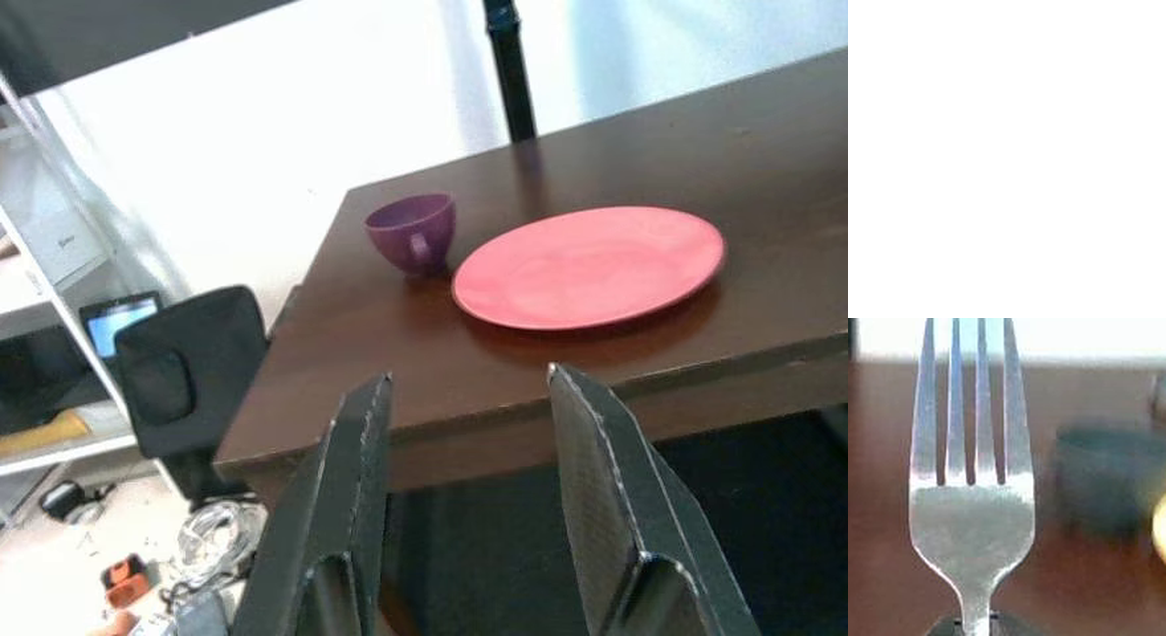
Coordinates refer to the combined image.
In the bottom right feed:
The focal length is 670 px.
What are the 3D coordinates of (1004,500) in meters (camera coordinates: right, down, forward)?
(-0.001, 0.004, 0.121)

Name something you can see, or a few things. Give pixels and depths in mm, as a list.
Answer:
- silver fork (968,492): 121 mm

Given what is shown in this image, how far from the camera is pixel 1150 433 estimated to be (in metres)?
0.518

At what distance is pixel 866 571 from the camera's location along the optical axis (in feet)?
1.311

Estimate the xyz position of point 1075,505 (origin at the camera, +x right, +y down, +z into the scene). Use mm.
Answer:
(46, 21, 481)

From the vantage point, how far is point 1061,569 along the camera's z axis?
427mm

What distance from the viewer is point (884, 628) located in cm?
34.7

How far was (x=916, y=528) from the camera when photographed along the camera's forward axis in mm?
119

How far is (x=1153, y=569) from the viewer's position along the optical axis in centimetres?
43.2

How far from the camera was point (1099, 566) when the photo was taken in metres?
0.434

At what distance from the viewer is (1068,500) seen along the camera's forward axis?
488mm
